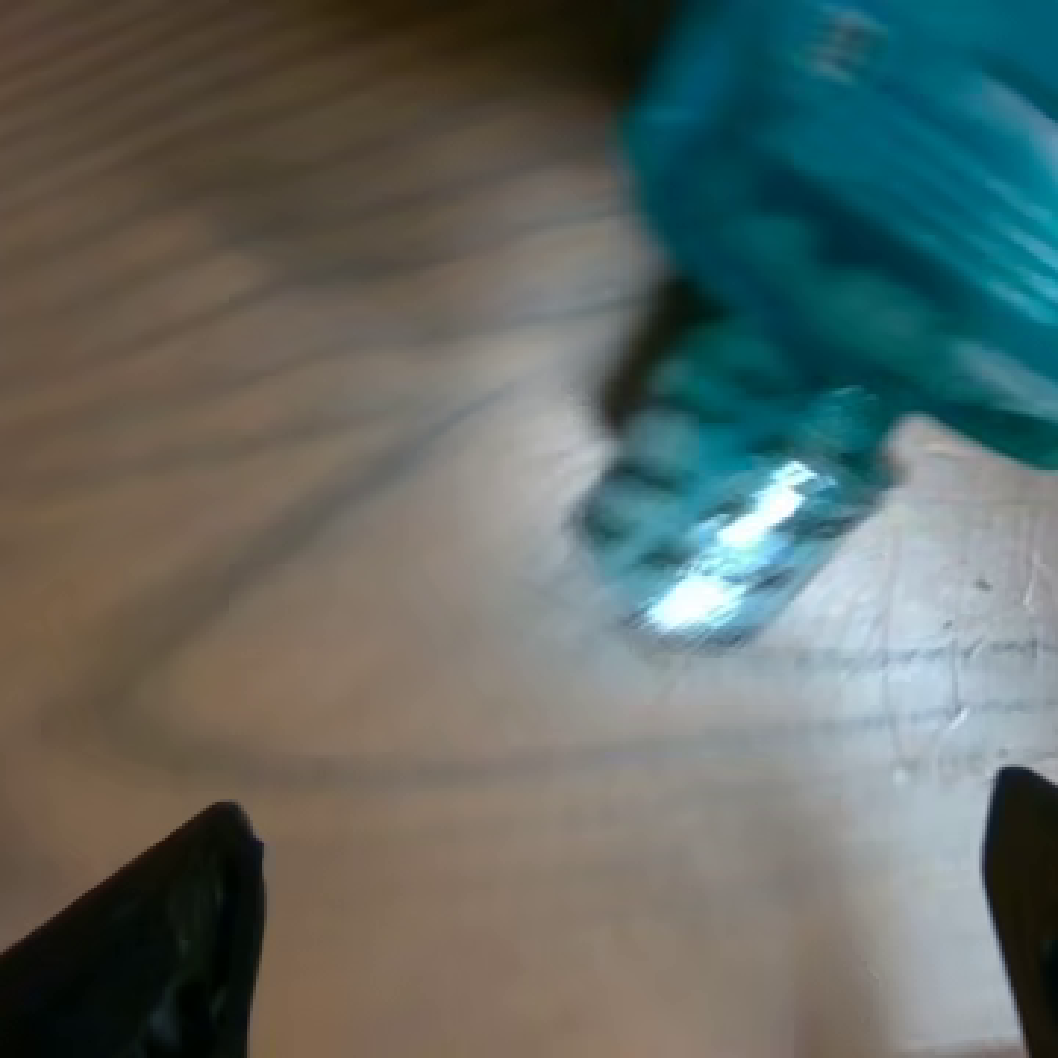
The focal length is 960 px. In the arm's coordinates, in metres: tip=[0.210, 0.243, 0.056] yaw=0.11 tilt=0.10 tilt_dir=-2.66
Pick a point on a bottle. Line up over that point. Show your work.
Bottle: pixel (988, 192)
Going straight down, the gripper lands at: (637, 548)
Error right in the picture ≈ 0.033 m
Error up in the picture ≈ 0.062 m
Picture right, in the arm's axes = (cos(yaw), sin(yaw)) = (cos(0.11), sin(0.11)) = (0.994, 0.110)
Picture up, in the arm's axes = (-sin(yaw), cos(yaw)) = (-0.110, 0.994)
Move = error right · picture right + error up · picture up = 0.033 · (0.994, 0.110) + 0.062 · (-0.110, 0.994) = (0.026, 0.065) m
Target = tip + move = (0.210, 0.243) + (0.026, 0.065) = (0.236, 0.308) m
Length of the move = √(0.026² + 0.065²) = 0.070 m
Lined up already (within 0.02 m)? 0.070 ≥ 0.02, so no
